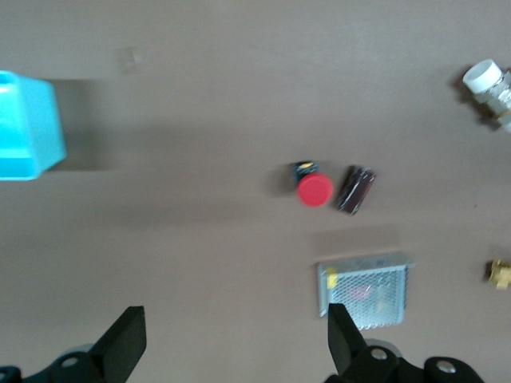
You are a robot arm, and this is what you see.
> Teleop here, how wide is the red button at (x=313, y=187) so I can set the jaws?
About 4.1cm.
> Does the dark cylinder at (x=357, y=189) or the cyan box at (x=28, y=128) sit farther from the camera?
The dark cylinder.
